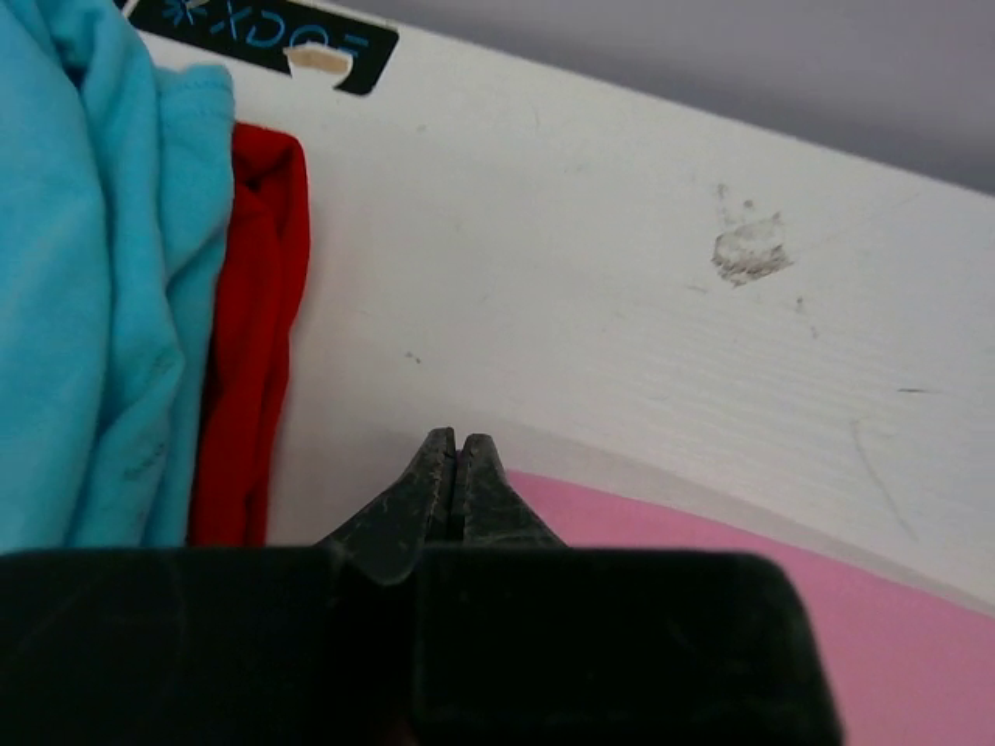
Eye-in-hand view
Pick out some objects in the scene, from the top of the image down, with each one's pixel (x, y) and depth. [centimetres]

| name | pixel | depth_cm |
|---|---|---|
| light blue towel | [117, 187] | 14.2 |
| red cloth | [261, 280] | 17.9 |
| pink cloth | [907, 665] | 17.6 |

